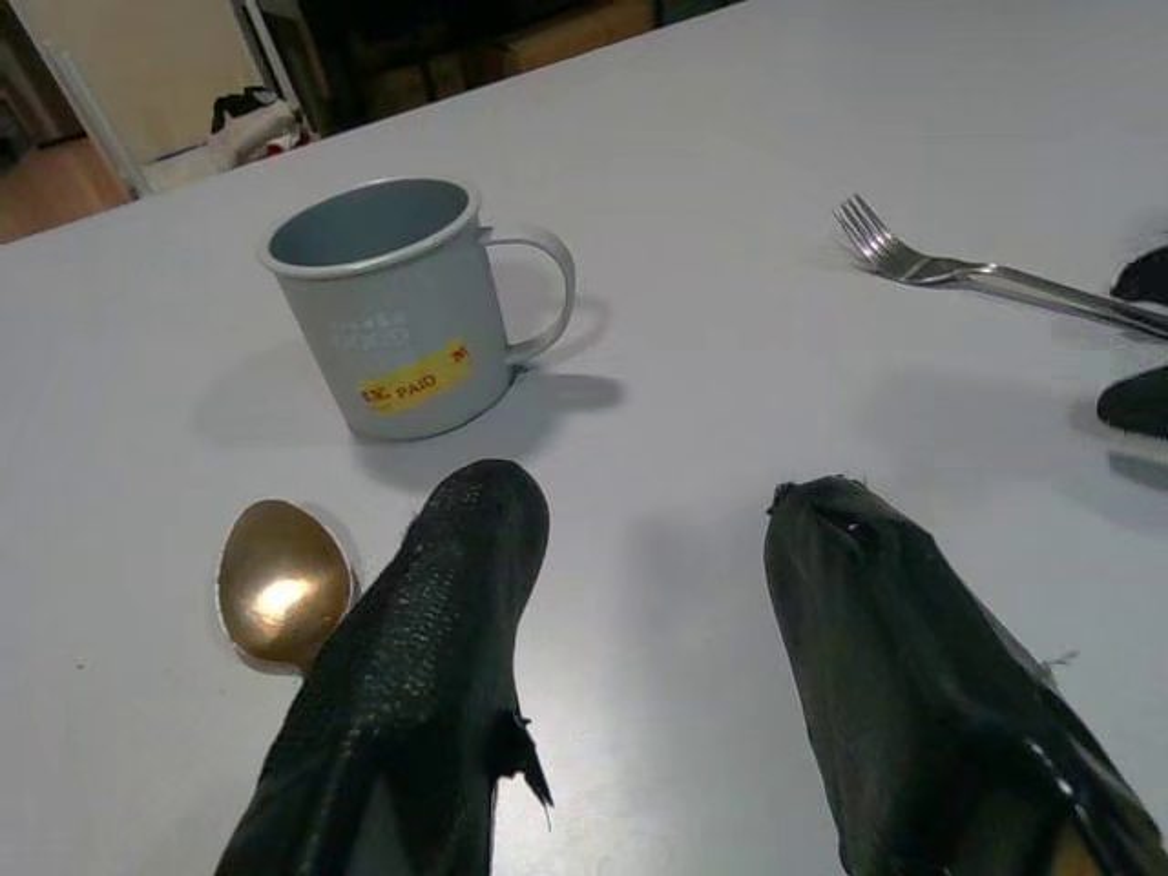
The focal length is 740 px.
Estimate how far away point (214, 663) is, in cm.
22.1
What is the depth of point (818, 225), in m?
0.366
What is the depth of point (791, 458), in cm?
25.0
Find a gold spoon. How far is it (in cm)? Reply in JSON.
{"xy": [283, 581], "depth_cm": 22.8}
